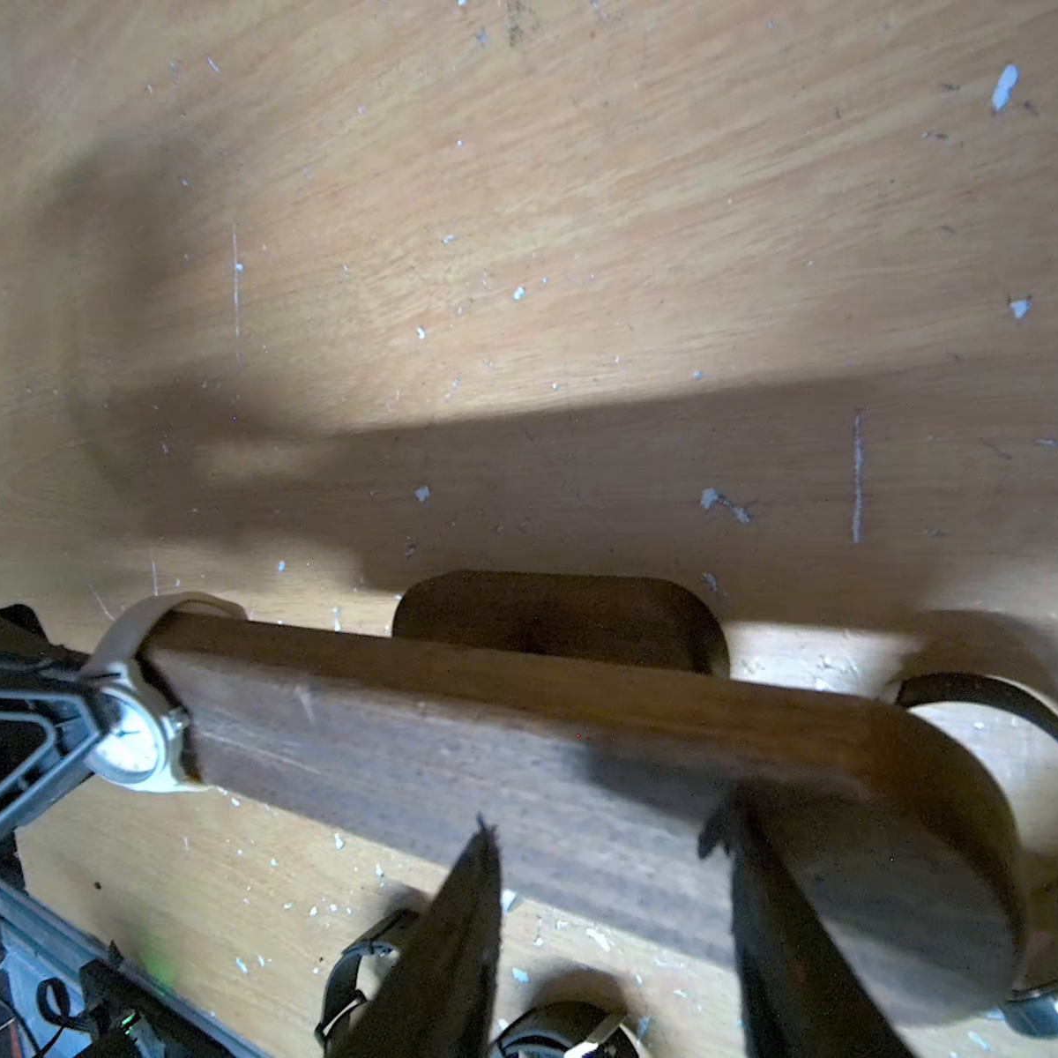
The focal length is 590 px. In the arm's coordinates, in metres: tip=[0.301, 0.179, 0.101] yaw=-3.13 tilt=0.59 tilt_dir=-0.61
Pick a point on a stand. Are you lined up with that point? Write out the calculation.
Stand: at (566, 733)
Going straight down, the gripper lands at: (624, 835)
Gap right in the picture ≈ -0.010 m
Gap up in the picture ≈ 0.017 m
Picture right, in the arm's axes = (cos(yaw), sin(yaw)) = (cos(-3.13), sin(-3.13)) = (-1.000, -0.012)
Picture up, in the arm's axes = (-sin(yaw), cos(yaw)) = (0.012, -1.000)
Move = gap right × picture right + gap up × picture up = -0.010 × (-1.000, -0.012) + 0.017 × (0.012, -1.000) = (0.010, -0.017) m
Target = tip + move = (0.301, 0.179) + (0.010, -0.017) = (0.311, 0.162) m
Distance to move = √(0.010² + (-0.017)²) = 0.01972 m
Lined up (within 0.02 m)? 0.01972 < 0.02, so yes
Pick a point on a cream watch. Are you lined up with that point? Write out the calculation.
Cream watch: at (137, 733)
Going straight down, the gripper lands at: (624, 835)
Gap right in the picture ≈ -0.152 m
Gap up in the picture ≈ -0.016 m, after correcting for the viewing angle (in raw pixels, the point is above the landing spot)
Picture right, in the arm's axes = (cos(yaw), sin(yaw)) = (cos(-3.13), sin(-3.13)) = (-1.000, -0.012)
Picture up, in the arm's axes = (-sin(yaw), cos(yaw)) = (0.012, -1.000)
Move = gap right × picture right + gap up × picture up = -0.152 × (-1.000, -0.012) + (-0.016) × (0.012, -1.000) = (0.152, 0.018) m
Target = tip + move = (0.301, 0.179) + (0.152, 0.018) = (0.453, 0.197) m
Distance to move = √(0.152² + 0.018²) = 0.153 m
Lined up (within 0.02 m)? 0.153 ≥ 0.02, so no
